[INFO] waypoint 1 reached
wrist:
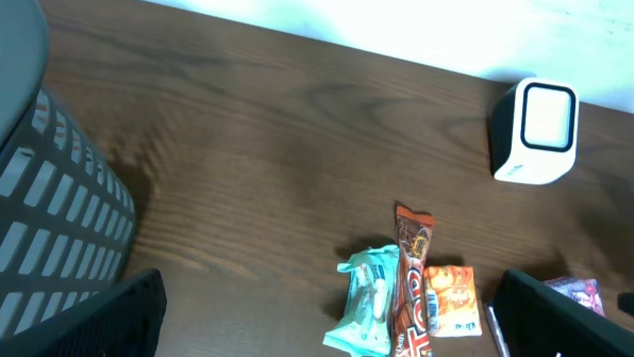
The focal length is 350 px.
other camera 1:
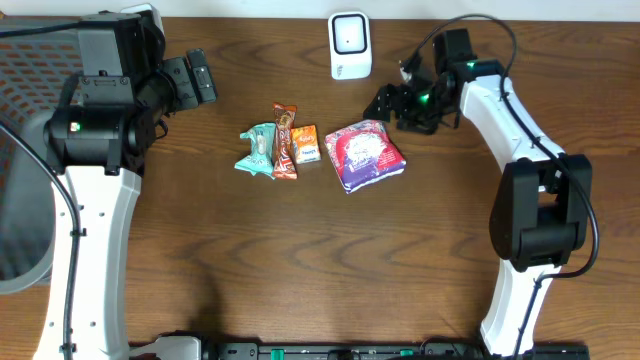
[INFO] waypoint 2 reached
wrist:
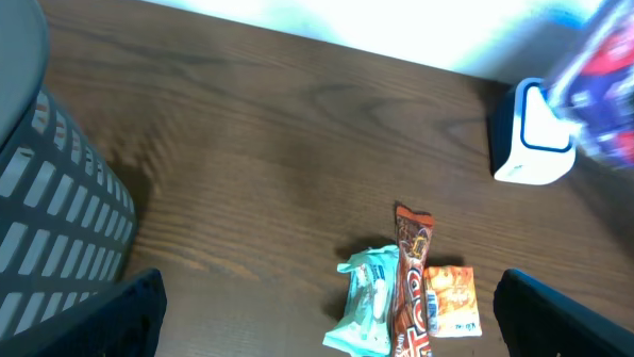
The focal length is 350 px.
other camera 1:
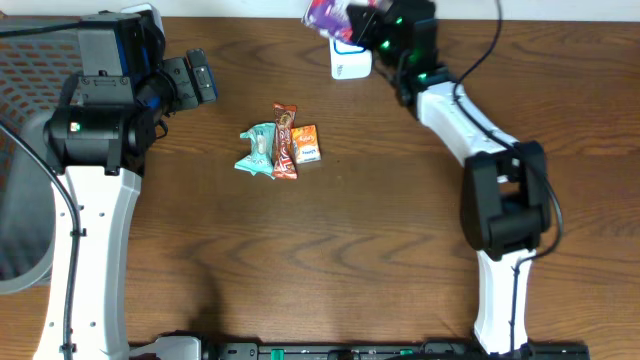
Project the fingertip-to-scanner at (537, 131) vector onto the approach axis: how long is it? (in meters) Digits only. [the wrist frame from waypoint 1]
0.334
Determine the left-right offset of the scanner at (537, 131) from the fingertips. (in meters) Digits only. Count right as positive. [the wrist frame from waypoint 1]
0.261
